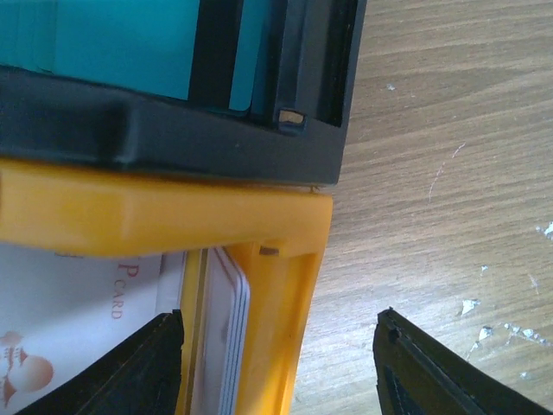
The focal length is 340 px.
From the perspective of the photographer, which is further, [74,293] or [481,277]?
[481,277]

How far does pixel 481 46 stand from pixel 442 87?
0.065 ft

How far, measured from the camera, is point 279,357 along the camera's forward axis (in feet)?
0.297

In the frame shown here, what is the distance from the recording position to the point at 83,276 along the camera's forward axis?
108 mm

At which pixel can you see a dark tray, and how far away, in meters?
(173, 138), 0.044 meters

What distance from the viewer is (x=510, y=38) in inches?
4.73

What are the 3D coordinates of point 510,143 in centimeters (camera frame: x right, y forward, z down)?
(8.9, 12.7, -2.6)

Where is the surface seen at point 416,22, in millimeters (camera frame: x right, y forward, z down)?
(49, 116, -66)

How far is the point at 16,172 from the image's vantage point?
0.039m

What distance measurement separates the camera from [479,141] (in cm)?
12.6

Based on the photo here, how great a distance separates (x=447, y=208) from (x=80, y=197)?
12.5 cm

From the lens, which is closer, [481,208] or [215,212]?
[215,212]

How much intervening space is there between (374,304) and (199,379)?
7.4 centimetres

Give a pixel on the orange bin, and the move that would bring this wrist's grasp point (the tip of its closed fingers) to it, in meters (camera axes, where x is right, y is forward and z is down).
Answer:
[173, 216], offset (-0.015, -0.048, -0.033)

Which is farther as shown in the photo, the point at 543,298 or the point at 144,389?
the point at 543,298

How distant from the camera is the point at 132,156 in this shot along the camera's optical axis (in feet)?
0.132

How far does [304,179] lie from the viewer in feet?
0.242

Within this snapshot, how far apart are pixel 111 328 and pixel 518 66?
0.558 feet

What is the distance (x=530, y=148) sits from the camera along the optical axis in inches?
5.03
